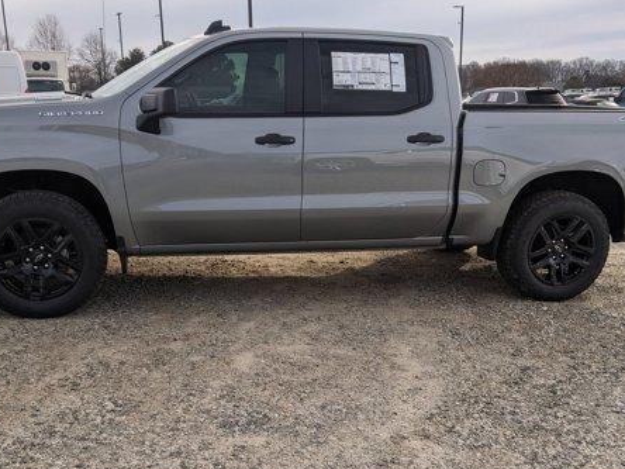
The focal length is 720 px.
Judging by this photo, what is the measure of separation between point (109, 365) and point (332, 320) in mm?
1559

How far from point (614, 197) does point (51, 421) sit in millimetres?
4239

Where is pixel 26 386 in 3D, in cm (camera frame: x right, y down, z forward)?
(-148, 78, 364)

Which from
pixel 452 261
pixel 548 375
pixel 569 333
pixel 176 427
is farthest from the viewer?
pixel 452 261

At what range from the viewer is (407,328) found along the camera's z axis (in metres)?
4.72

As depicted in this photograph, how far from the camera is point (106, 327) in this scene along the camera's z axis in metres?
4.58

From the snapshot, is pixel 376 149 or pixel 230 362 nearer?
pixel 230 362

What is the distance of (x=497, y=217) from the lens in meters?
5.16

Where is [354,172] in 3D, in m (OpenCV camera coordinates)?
(0.27, -0.41, 4.84)

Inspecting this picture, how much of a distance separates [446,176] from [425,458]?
2395mm

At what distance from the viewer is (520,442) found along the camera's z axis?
3227 millimetres

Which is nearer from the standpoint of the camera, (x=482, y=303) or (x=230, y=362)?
(x=230, y=362)

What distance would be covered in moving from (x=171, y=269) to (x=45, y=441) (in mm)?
3113

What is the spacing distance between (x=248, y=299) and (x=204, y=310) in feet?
1.37

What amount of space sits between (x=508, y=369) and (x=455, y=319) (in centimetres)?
91

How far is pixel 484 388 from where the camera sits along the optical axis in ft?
12.5

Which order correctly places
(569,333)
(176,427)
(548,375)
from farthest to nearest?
(569,333)
(548,375)
(176,427)

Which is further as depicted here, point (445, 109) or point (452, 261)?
point (452, 261)

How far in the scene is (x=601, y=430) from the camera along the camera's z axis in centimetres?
337

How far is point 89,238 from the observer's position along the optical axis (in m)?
4.58

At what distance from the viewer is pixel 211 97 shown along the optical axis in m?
4.67

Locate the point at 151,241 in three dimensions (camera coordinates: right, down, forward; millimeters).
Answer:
(-1067, 46, 4741)

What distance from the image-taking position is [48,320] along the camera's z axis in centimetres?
466
